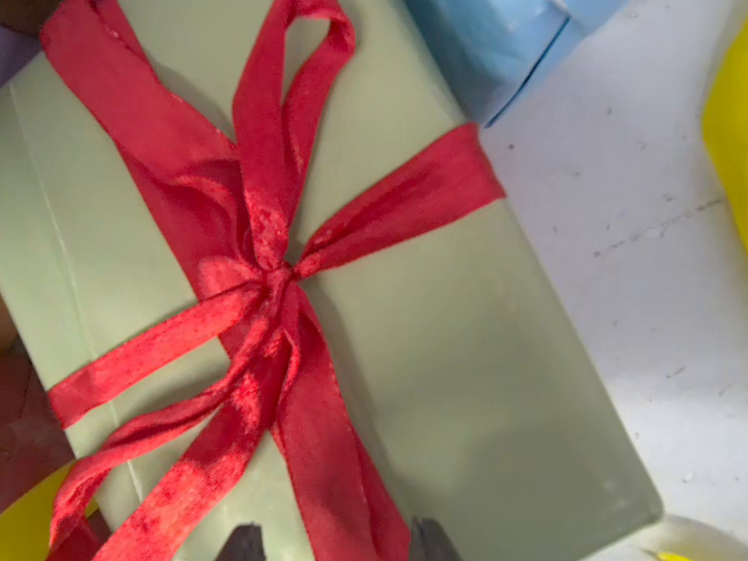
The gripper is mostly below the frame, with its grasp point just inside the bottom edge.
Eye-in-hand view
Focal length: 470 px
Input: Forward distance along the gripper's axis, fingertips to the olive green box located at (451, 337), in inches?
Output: The olive green box located at (451, 337): 1.1 in.
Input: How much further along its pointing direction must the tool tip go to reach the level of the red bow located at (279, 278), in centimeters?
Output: 3.5 cm along the approach axis.
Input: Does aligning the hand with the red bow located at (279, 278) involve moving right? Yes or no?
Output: No
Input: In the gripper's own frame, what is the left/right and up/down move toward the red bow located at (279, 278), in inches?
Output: The alignment correction needed for the red bow located at (279, 278) in the tool frame is 0.5 in left and 1.6 in up.
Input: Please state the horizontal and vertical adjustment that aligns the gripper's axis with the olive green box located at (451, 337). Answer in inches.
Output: Move the gripper 1.0 in right and 1.2 in up.
